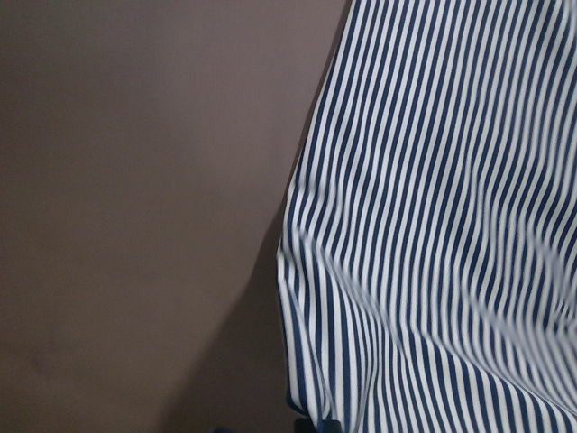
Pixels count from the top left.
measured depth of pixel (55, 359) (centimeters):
23.4
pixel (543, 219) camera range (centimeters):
26.9
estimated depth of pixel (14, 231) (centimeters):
23.4
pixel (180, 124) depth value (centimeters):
24.0
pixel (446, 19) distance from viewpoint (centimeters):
25.8
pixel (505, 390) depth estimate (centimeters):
24.8
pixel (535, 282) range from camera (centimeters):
27.0
